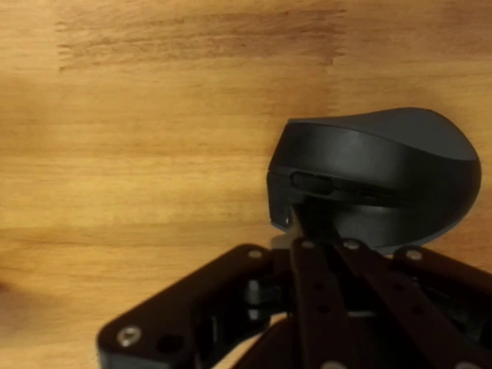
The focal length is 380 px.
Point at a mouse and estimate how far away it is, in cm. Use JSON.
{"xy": [384, 169], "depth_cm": 15.7}
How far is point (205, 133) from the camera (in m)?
0.189
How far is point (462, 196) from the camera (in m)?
0.166
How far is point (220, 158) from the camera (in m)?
0.192
